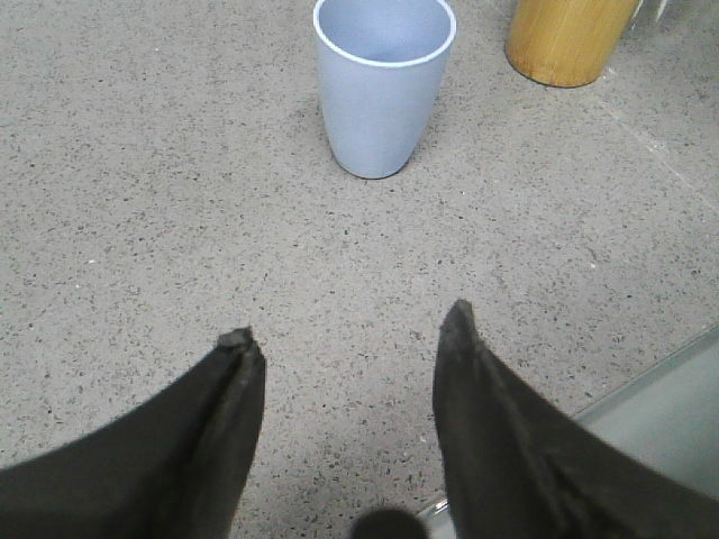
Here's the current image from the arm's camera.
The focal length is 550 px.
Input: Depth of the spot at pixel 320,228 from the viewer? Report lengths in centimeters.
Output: 35.3 centimeters
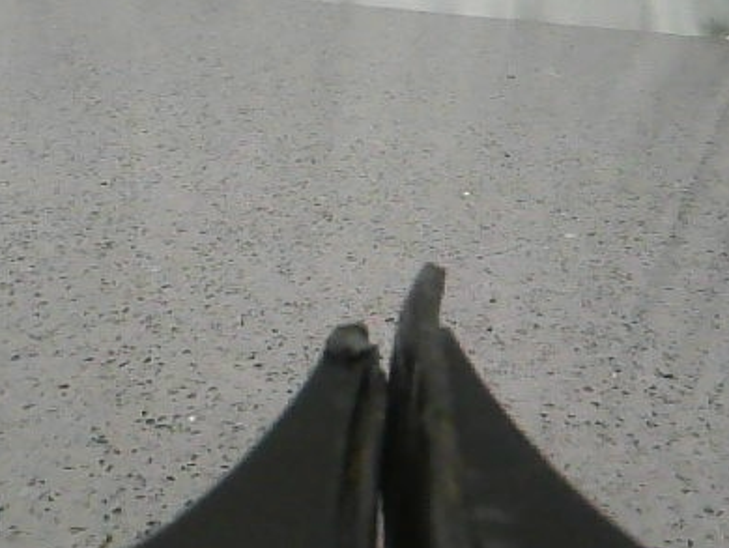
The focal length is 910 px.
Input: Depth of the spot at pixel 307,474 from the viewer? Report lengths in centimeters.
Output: 8.4 centimeters
